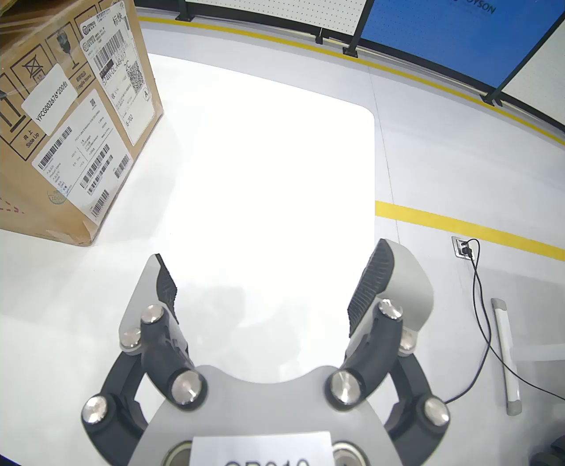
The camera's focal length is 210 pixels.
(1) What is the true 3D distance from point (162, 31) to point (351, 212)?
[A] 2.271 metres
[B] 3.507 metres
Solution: [A]
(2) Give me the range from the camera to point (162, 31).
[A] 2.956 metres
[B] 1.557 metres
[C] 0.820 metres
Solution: [B]
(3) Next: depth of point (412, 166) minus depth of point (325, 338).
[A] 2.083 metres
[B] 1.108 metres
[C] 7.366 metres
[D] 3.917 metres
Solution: [B]
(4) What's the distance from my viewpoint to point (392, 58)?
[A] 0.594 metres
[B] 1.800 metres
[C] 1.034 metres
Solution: [B]
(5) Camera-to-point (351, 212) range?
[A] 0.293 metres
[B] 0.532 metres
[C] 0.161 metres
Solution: [A]
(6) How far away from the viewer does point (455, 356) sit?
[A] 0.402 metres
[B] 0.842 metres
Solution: [B]
